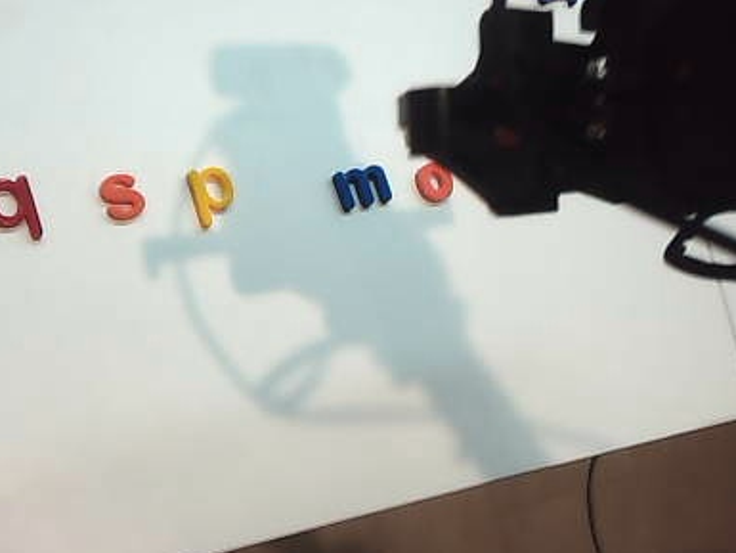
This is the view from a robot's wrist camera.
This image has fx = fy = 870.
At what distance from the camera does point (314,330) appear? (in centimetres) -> 47.7 centimetres
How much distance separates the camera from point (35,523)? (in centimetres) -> 39.0 centimetres
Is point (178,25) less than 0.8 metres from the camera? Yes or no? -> Yes
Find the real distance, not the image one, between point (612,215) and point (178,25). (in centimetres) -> 31.4 centimetres
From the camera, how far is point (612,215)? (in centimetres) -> 60.2 centimetres
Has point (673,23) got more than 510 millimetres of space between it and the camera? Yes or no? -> No
